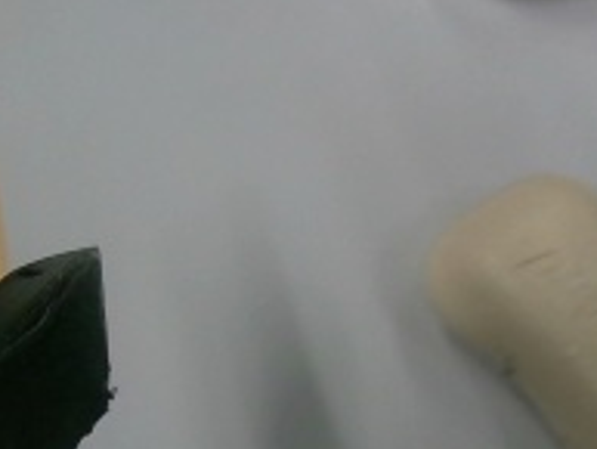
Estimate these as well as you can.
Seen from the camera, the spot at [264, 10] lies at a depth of 22.1 centimetres.
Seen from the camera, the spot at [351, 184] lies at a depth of 19.4 centimetres.
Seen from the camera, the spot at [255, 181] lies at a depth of 19.5 centimetres.
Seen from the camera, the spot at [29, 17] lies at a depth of 22.2 centimetres.
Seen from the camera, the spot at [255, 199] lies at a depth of 19.3 centimetres.
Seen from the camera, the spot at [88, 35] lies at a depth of 21.8 centimetres.
